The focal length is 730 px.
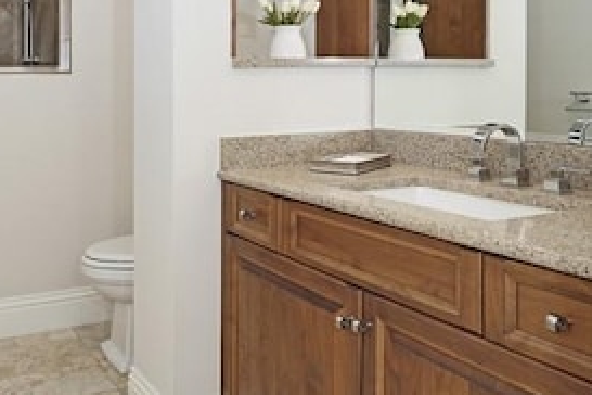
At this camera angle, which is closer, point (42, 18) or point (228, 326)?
point (228, 326)

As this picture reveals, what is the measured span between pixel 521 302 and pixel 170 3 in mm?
1281

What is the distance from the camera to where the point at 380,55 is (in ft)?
7.97

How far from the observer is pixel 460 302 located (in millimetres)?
1376

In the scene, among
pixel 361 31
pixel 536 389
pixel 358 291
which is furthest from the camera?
pixel 361 31

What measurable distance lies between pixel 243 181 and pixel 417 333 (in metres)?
0.73

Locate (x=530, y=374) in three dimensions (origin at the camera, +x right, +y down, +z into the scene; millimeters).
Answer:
(370, 278, 1261)

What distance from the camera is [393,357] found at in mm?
1560

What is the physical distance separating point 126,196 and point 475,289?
7.46 ft

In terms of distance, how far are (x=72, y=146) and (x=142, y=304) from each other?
1.17 metres

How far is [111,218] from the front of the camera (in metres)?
3.38

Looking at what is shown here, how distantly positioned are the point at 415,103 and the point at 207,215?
75 cm

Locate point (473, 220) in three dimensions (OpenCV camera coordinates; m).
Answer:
(0.34, 0.04, 1.47)

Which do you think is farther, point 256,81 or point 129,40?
point 129,40

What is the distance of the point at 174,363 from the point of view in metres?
2.18

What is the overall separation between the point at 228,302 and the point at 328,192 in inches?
24.0

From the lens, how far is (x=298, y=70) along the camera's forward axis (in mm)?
2284

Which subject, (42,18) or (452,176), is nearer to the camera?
(452,176)

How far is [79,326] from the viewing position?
3339mm

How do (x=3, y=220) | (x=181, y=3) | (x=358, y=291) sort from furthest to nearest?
(x=3, y=220) > (x=181, y=3) > (x=358, y=291)

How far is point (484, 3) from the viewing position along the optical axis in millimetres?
2178

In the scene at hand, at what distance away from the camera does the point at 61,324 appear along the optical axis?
3300mm

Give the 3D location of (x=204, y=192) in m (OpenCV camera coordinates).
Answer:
(-0.27, -0.02, 2.15)
